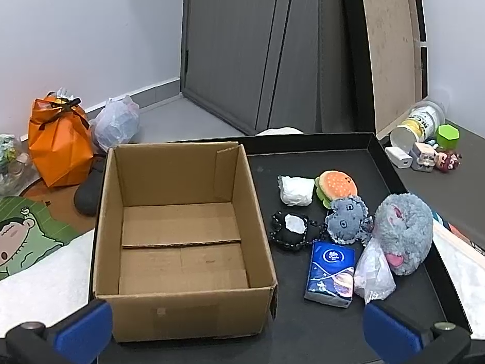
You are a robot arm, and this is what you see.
The camera is separated from the grey furry plush @ column 403, row 233 by 412 mm.
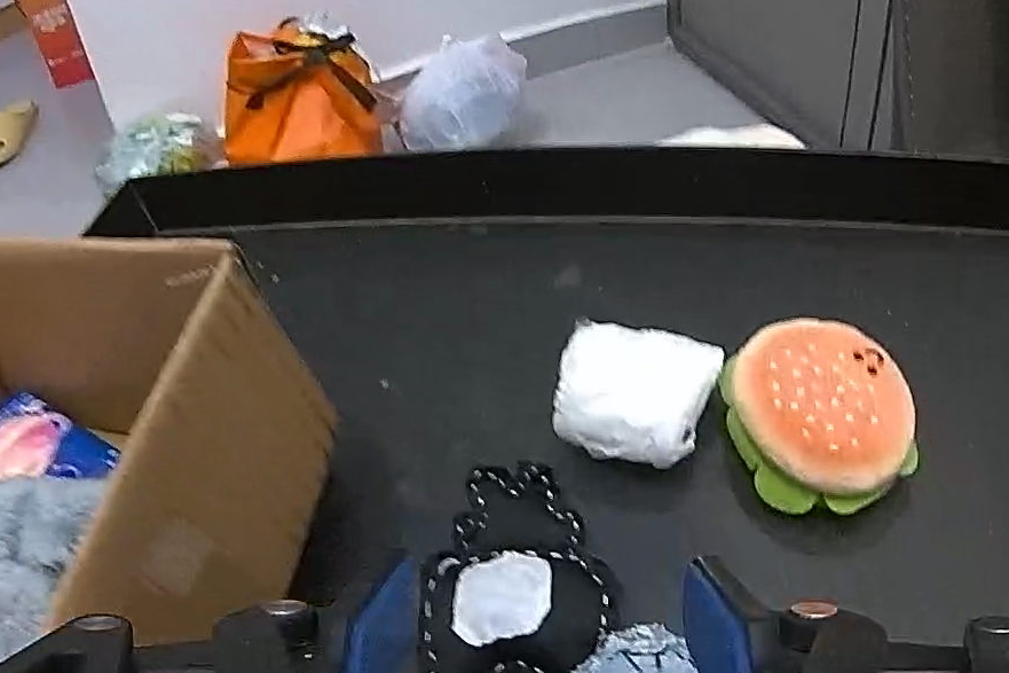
The camera is separated from the box @ column 206, row 480 by 191 mm.
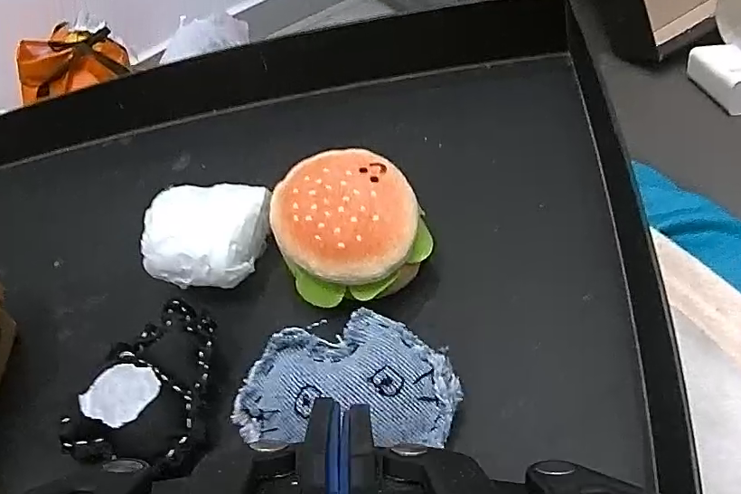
The camera is separated from the black pouch @ column 141, row 403 by 214 mm.
